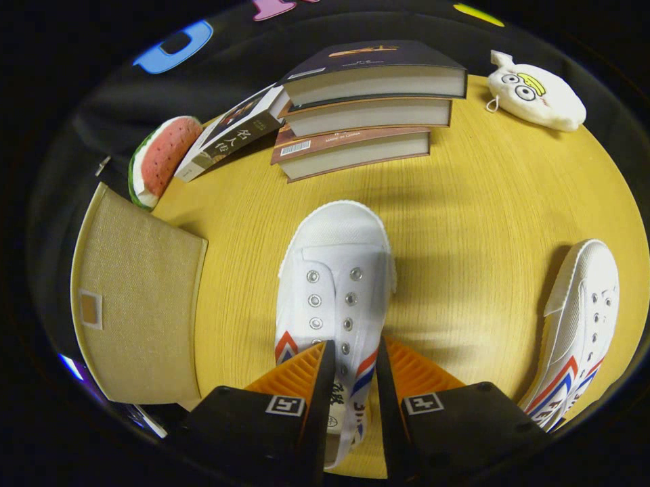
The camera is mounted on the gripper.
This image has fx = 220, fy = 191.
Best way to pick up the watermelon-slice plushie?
Gentle squeeze around its middle.
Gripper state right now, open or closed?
The gripper is open, with a gap between its two orange fingers.
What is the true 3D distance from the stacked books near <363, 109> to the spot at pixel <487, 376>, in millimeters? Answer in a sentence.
The segment joining the stacked books near <363, 109> and the spot at pixel <487, 376> has a length of 299 mm.
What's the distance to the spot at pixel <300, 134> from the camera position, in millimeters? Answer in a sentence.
The spot at pixel <300, 134> has a depth from the camera of 222 mm.
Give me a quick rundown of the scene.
A wood-grain tabletop holds a pair of white canvas sneakers with red and blue stripes, set apart from each other. Behind them are a stack of books with another book leaning beside it, a watermelon-slice plushie and a white plush pouch with a cartoon face. A beige woven fabric bin sits on the left, and dark fabric fills the background.
